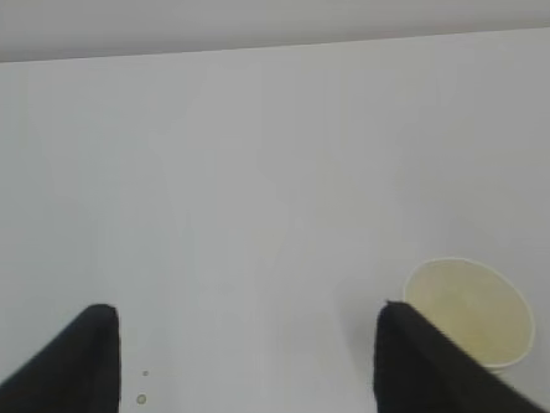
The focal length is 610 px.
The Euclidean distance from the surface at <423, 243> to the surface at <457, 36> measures 0.311 meters.
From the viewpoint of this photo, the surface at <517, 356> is 0.340 meters away.
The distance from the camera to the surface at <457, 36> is 0.694 meters.
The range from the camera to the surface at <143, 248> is 0.468 meters.
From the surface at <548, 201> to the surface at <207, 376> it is 0.322 meters.
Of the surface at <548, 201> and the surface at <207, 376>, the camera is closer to the surface at <207, 376>.
